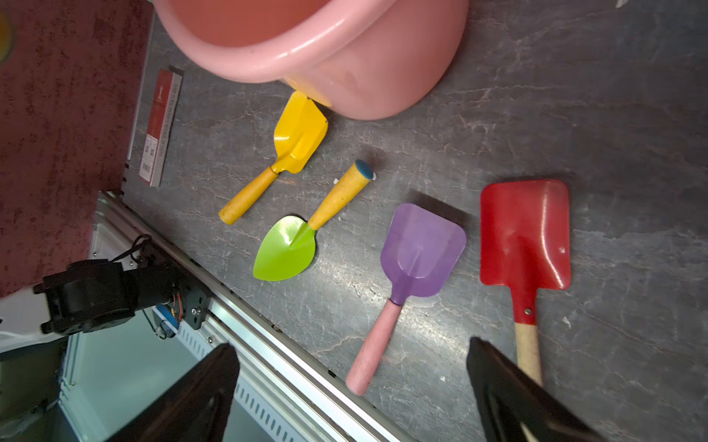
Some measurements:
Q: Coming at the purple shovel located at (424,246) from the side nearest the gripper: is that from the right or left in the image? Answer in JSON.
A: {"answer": "left"}
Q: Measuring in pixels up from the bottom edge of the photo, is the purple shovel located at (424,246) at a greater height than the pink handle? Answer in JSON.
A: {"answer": "yes"}
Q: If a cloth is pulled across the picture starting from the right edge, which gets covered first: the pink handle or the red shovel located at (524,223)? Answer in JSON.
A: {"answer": "the red shovel"}
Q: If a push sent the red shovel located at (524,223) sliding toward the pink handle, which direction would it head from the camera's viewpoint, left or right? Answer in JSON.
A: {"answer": "left"}
